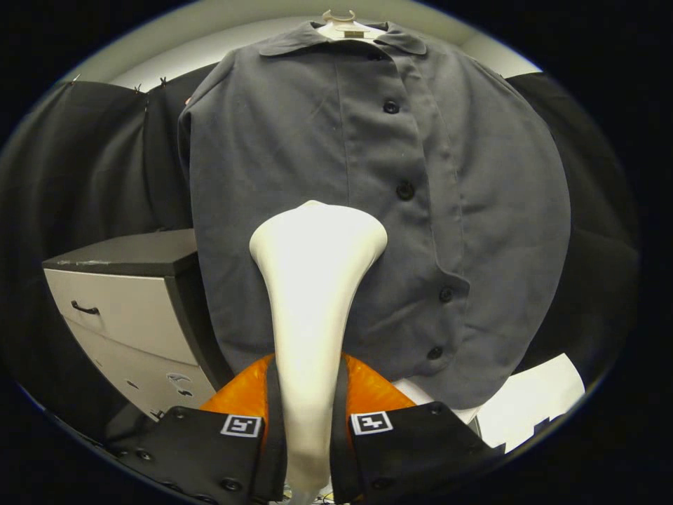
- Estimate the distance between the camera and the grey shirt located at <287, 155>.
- Approx. 188mm.
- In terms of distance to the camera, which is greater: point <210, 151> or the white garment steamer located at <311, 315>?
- Point <210, 151>.
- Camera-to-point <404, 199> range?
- Approx. 195mm.
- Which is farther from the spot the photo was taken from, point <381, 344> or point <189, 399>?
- Point <189, 399>.
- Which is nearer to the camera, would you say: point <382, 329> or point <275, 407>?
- Point <275, 407>.
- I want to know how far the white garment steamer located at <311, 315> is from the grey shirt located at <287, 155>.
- Approx. 163mm.
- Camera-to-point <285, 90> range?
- Approx. 180mm.
